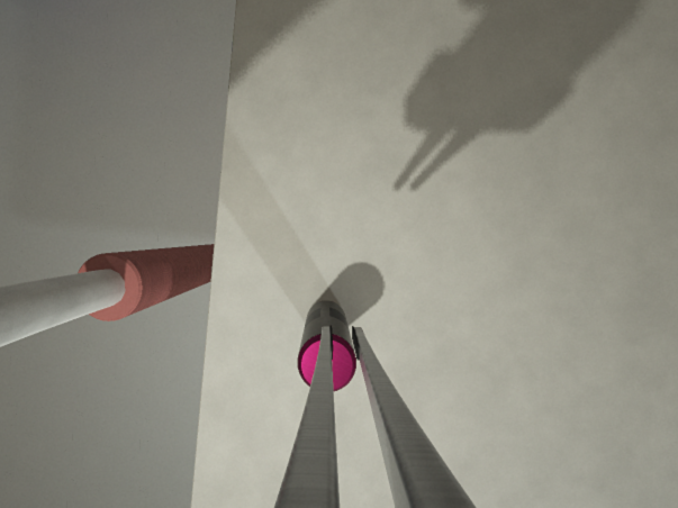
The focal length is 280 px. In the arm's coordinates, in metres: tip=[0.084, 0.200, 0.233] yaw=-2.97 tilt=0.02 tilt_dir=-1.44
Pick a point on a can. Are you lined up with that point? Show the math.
Can: at (341, 344)
Spot straight below the gripper: (331, 274)
Gap right in the image ≈ 0.006 m
Gap up in the image ≈ -0.042 m
Image right, in the arm's axes = (cos(yaw), sin(yaw)) = (cos(-2.97), sin(-2.97)) = (-0.985, -0.171)
Image up, in the arm's axes = (-sin(yaw), cos(yaw)) = (0.171, -0.985)
Move = gap right · image right + gap up · image up = 0.006 · (-0.985, -0.171) + (-0.042) · (0.171, -0.985) = (-0.013, 0.040) m
Goal = tip + move = (0.084, 0.200) + (-0.013, 0.040) = (0.071, 0.240) m
Length of the move = √((-0.013)² + 0.040²) = 0.042 m
Lined up (within 0.02 m)? 0.042 ≥ 0.02, so no
